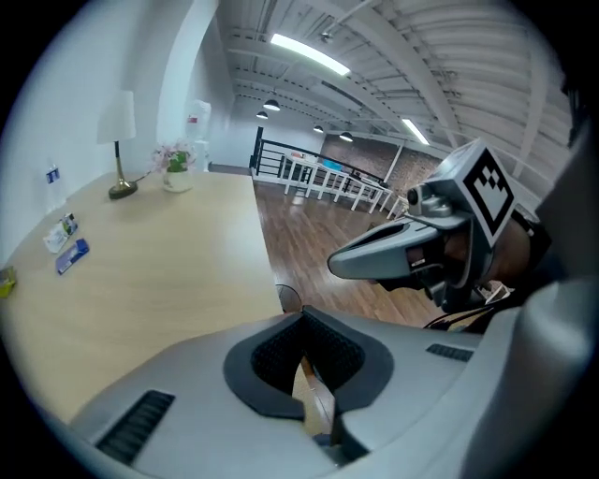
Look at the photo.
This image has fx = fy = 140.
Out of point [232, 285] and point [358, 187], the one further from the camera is point [358, 187].
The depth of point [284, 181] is 3.47 m.
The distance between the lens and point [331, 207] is 3.09 m.
